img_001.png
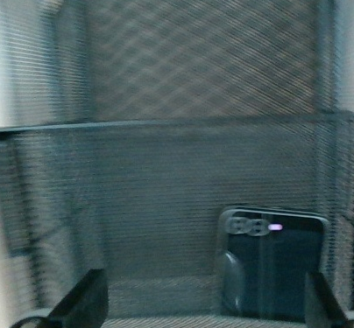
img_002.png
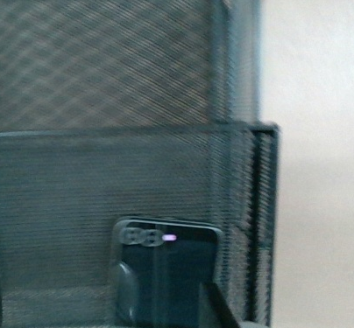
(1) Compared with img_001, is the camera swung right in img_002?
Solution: Yes.
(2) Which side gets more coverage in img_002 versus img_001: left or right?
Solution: Right.
